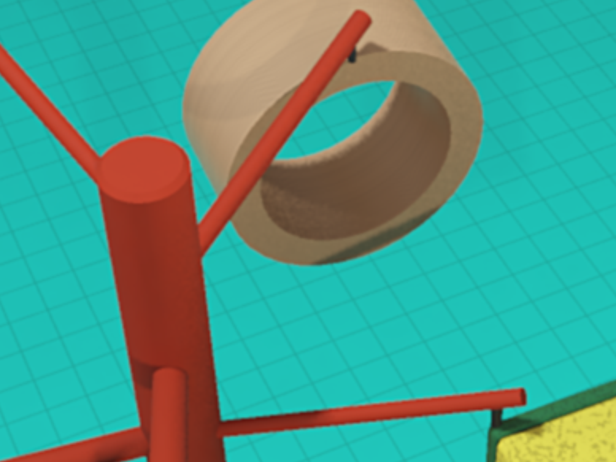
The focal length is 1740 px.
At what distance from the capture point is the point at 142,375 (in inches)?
21.75

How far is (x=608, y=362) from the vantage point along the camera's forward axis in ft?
3.318

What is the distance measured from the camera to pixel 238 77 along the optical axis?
0.619 metres

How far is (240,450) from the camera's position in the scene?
3.211 feet

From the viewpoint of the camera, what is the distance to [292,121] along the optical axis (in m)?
0.572

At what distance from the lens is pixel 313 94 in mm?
577

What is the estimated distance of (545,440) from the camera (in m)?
0.543

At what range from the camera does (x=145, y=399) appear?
1.843 feet

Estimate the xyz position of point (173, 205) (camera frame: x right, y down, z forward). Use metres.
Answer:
(-0.038, -0.007, 0.498)

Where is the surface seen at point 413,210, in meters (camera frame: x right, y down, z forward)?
(0.041, -0.008, 0.669)

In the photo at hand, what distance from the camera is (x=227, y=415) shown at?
3.268 feet

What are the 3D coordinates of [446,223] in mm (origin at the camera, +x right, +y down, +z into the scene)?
(87, -5, 1094)
